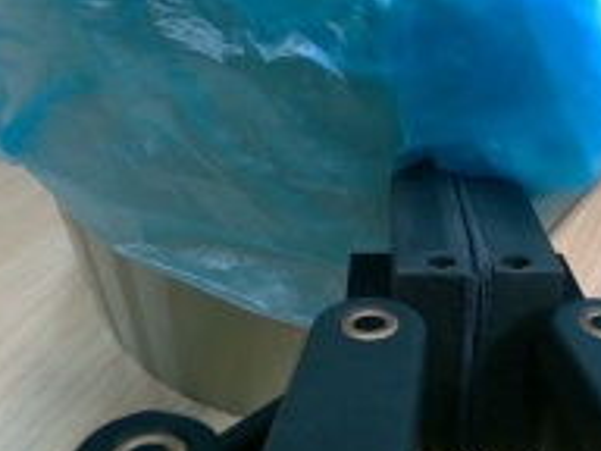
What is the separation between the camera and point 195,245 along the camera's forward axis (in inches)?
6.13

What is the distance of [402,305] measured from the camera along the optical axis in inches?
3.01

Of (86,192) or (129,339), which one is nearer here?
(86,192)

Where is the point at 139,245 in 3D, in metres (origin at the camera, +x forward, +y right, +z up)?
(0.162, -0.037, -0.004)

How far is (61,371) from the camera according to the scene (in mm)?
250

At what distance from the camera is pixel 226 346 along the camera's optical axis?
0.687ft

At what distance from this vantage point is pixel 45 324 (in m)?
0.259

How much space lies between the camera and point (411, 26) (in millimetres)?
103

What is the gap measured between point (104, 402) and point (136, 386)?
11 mm

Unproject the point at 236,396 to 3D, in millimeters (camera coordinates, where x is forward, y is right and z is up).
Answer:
(235, -21, -57)

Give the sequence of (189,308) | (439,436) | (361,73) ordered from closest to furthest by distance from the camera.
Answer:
1. (439,436)
2. (361,73)
3. (189,308)

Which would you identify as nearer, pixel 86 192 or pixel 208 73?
pixel 208 73

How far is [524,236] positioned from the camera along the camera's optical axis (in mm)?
86

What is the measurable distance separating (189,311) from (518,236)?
130mm

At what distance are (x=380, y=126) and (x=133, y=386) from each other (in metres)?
0.179

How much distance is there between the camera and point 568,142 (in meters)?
0.101

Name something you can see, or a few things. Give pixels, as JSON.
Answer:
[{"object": "blue bag", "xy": [536, 20]}]

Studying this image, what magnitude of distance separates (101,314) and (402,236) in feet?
0.627
